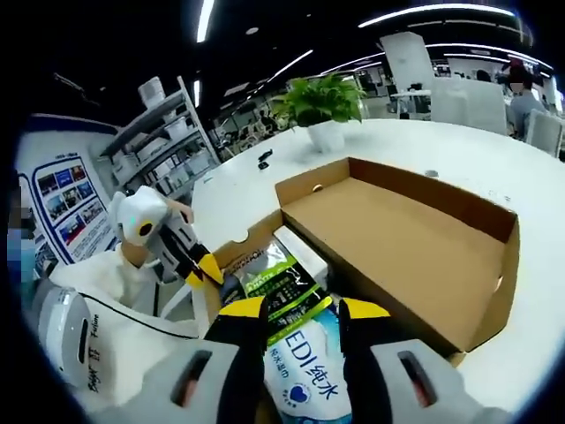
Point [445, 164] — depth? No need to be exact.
About 37 cm.
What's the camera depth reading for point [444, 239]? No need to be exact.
About 15 cm.
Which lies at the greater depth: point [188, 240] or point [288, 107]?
Point [288, 107].
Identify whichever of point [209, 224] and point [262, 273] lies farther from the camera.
Point [209, 224].
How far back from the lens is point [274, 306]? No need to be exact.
About 18 cm.
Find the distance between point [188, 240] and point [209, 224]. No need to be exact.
About 37 cm.
